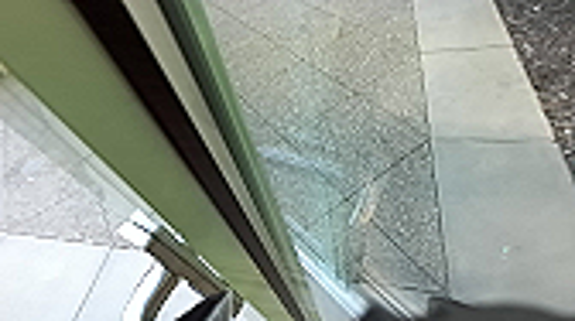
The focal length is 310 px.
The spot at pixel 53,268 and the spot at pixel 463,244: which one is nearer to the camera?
the spot at pixel 463,244
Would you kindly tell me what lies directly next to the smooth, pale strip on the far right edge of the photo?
A patch of dark, rough ground lies next to the pale strip.
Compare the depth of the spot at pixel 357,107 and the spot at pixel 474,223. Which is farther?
the spot at pixel 357,107
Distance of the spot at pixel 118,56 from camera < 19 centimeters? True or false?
true
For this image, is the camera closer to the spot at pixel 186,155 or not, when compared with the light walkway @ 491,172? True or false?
true
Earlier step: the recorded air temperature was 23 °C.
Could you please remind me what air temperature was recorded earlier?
23 °C
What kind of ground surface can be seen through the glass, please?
Speckled paving with thin lines
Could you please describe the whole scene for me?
The view is tilted and shows a green frame with a dark strip running diagonally past glass. Through the glass there is speckled paving crossed by thin lines, with a smooth, pale strip beside it. A shiny, curved metallic part is visible at the lower left.
